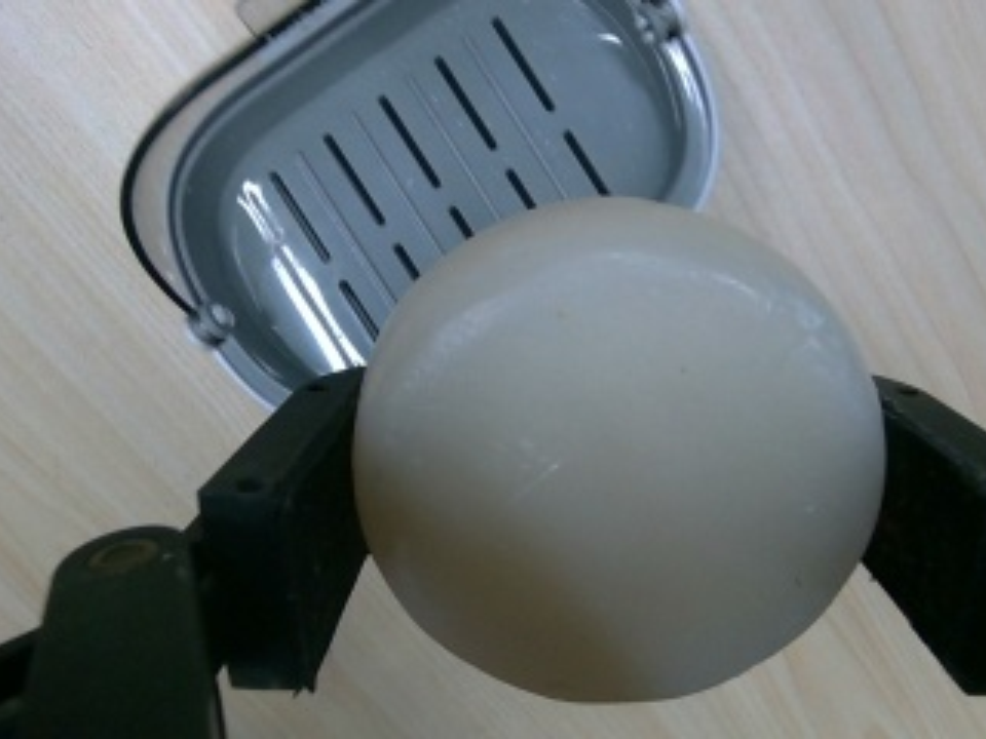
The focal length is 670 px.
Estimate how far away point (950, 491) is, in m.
0.074
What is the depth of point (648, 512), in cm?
7.7
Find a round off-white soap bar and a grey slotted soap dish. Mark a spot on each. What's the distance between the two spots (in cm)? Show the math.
Round off-white soap bar: at (620, 448), depth ≈ 7.5 cm
Grey slotted soap dish: at (402, 118), depth ≈ 18.6 cm
Offset in the image plane ≈ 9.3 cm
Depth offset = 18.6 - 7.5 = 11.1 cm
Straight-line distance = √(offset in the image plane² + depth offset²) = √(9.3² + 11.1²) = 14.5 cm
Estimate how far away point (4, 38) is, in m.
0.177
